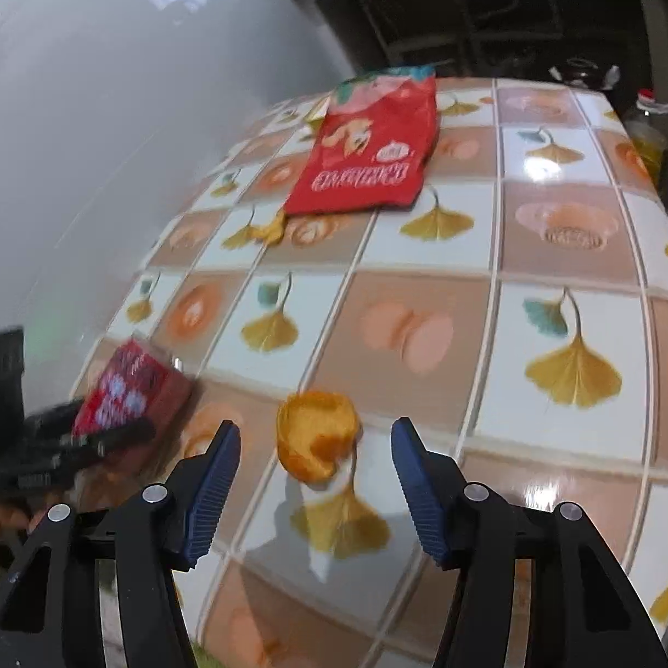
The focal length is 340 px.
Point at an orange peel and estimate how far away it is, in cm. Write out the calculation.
Location: (317, 424)
Edges: (318, 391), (318, 482)
Size in the image = 482 - 391 = 91 px
Real size ≈ 4.5 cm
Distance = focal length · real size / size in the image = 340 · 4.5 / 91 = 16.8 cm
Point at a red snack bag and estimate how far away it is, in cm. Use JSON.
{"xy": [140, 382], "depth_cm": 19.5}
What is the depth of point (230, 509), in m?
0.17
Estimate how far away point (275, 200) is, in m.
0.33
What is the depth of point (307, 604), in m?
0.13
